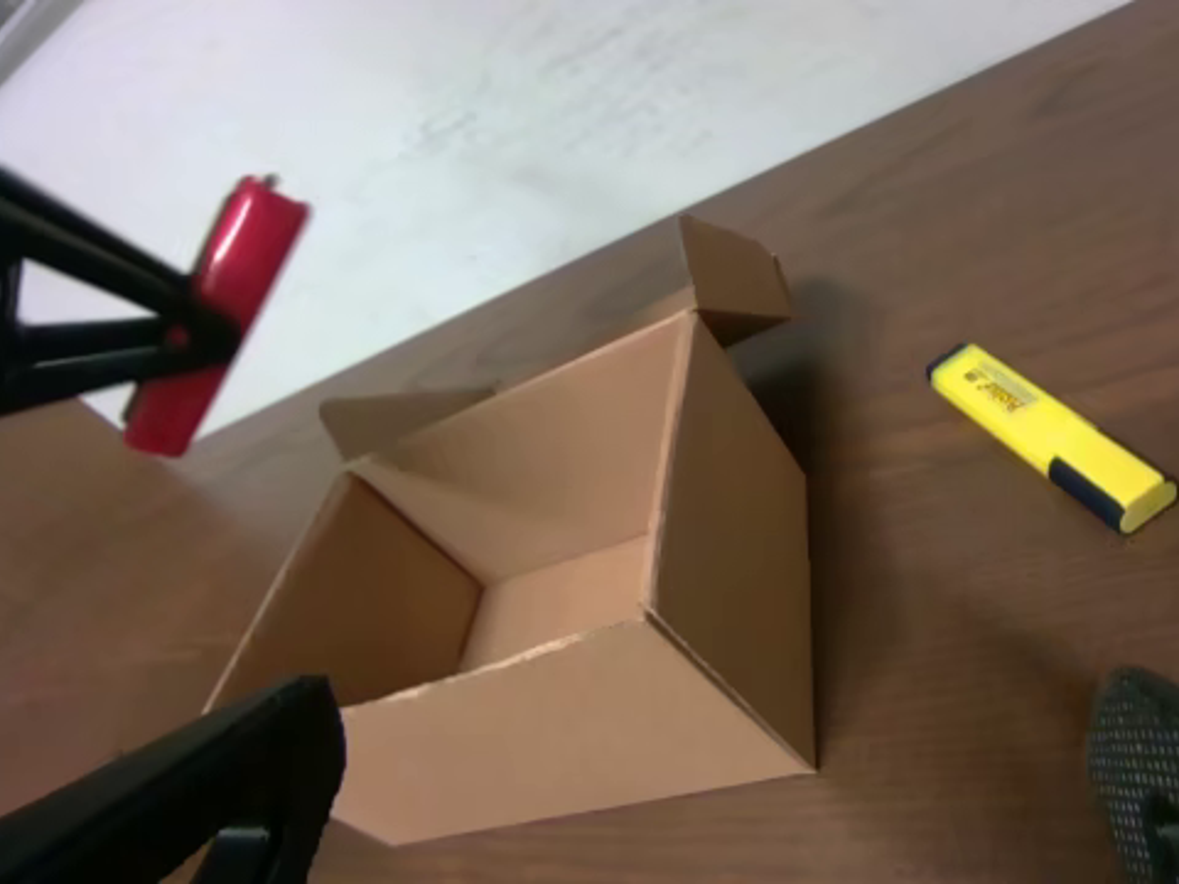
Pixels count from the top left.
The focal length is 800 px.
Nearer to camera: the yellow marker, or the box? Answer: yellow marker
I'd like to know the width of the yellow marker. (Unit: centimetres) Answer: 2.3
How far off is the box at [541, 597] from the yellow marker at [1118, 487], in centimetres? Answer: 26.2
